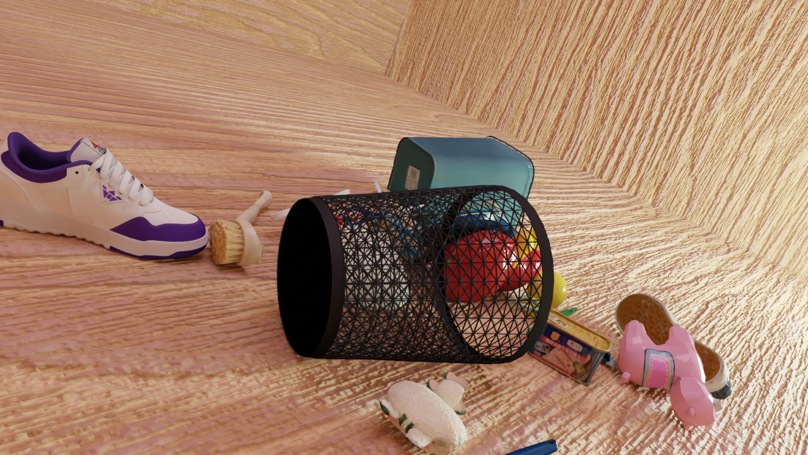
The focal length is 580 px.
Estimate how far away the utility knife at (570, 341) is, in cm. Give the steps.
Edges: (546, 322), (611, 360)
Actual size parallel to the image plane: about 11.5 cm
Apparent size = sqrt((611 - 546)^2 + (360 - 322)^2) = 75 px
Depth = focal length * actual size / apparent size = 580 * 11.5 / 75 = 88.9 cm
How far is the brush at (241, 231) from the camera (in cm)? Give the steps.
Edges: (260, 194), (260, 260)
Actual size parallel to the image plane: about 9.4 cm
Apparent size = 260 - 194 = 66 px
Depth = focal length * actual size / apparent size = 580 * 9.4 / 66 = 82.6 cm
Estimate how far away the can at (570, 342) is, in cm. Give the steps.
Edges: (544, 329), (601, 361)
Actual size parallel to the image plane: about 9.0 cm
Apparent size = sqrt((601 - 544)^2 + (361 - 329)^2) = 65 px
Depth = focal length * actual size / apparent size = 580 * 9.0 / 65 = 80.3 cm
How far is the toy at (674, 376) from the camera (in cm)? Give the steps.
Edges: (685, 329), (685, 429)
Actual size parallel to the image plane: about 14.0 cm
Apparent size = 429 - 329 = 100 px
Depth = focal length * actual size / apparent size = 580 * 14.0 / 100 = 81.2 cm
